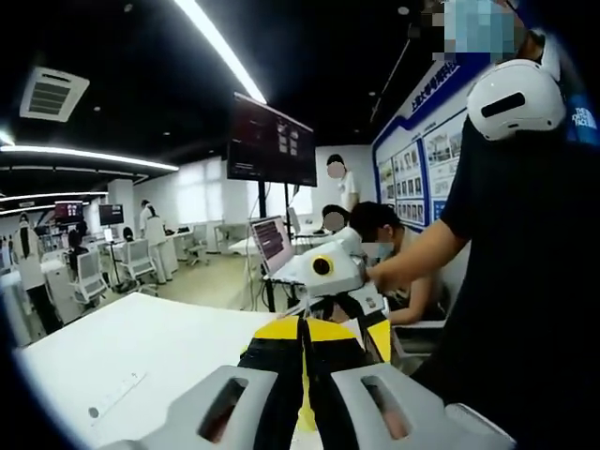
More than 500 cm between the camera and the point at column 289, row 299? nope
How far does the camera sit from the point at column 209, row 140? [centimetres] 370.7
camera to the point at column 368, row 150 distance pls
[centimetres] 427.8
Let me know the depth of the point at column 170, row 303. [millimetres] 725
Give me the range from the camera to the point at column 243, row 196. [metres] 4.691
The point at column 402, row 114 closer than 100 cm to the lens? nope
